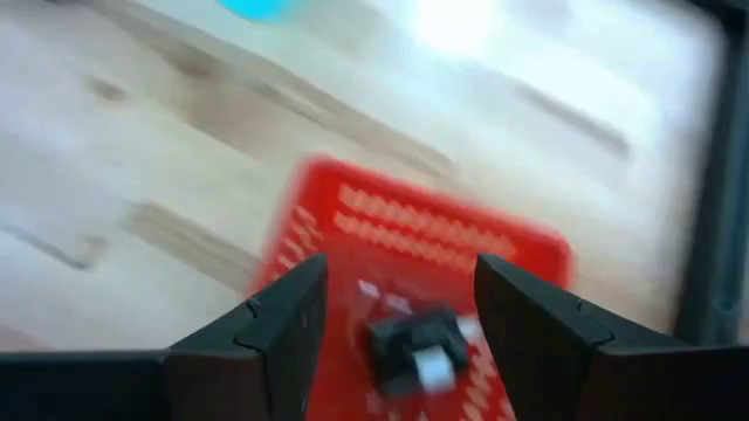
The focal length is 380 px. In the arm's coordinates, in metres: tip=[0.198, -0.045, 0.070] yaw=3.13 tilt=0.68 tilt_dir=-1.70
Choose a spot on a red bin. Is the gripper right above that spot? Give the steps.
Red bin: at (398, 281)
Where the gripper would land: (377, 298)
Gap right in the picture ≈ 0.011 m
Gap up in the picture ≈ 0.009 m
Picture right, in the arm's axes = (cos(yaw), sin(yaw)) = (cos(3.13), sin(3.13)) = (-1.000, 0.012)
Picture up, in the arm's axes = (-sin(yaw), cos(yaw)) = (-0.012, -1.000)
Move = gap right × picture right + gap up × picture up = 0.011 × (-1.000, 0.012) + 0.009 × (-0.012, -1.000) = (-0.011, -0.009) m
Target = tip + move = (0.198, -0.045) + (-0.011, -0.009) = (0.187, -0.054) m
Length of the move = √((-0.011)² + (-0.009)²) = 0.014 m
Lined up (within 0.02 m)? 0.014 < 0.02, so yes
